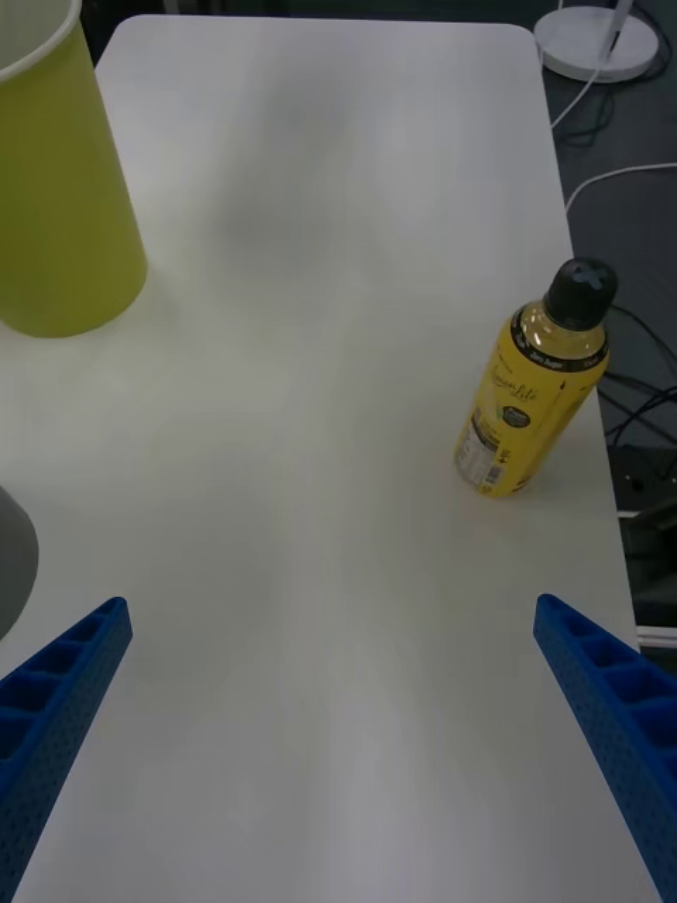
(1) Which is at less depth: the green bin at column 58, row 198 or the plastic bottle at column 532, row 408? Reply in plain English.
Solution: Pretty sure it's the plastic bottle.
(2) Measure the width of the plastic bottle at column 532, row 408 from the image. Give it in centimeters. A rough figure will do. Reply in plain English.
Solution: Looks like 6 cm.
